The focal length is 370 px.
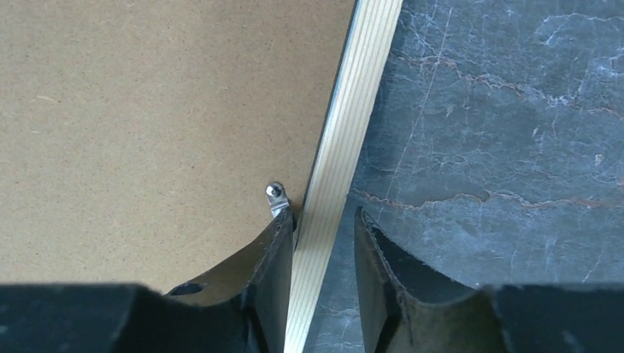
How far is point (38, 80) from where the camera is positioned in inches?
5.75

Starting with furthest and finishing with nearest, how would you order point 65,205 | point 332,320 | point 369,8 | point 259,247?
point 332,320, point 65,205, point 369,8, point 259,247

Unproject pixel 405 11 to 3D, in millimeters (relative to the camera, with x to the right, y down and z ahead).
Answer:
(37, -65, 144)

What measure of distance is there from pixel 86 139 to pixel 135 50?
0.134 ft

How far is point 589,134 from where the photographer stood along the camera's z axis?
6.10 inches

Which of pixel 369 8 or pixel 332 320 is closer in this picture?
pixel 369 8

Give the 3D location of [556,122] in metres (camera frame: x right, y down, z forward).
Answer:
(0.105, -0.023, 0.154)

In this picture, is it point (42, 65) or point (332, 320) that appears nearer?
point (42, 65)

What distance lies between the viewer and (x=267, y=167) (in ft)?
0.498

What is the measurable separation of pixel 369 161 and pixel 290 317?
80 mm

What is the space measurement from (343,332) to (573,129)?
0.463 feet

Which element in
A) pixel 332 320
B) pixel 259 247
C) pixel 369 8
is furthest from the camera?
pixel 332 320

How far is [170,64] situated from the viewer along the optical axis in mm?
143

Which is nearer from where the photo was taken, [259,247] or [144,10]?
[259,247]

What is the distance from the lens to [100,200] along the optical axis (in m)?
0.156

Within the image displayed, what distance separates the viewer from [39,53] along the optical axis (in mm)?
144

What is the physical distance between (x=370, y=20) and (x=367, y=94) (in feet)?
0.088

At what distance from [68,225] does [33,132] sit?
0.132 ft

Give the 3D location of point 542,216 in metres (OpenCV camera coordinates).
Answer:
(0.106, 0.019, 0.165)

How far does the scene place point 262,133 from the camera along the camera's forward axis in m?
0.148

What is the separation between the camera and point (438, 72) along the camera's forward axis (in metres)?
0.150

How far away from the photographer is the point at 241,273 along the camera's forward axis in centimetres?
8.5

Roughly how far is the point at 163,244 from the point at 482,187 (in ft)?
0.464
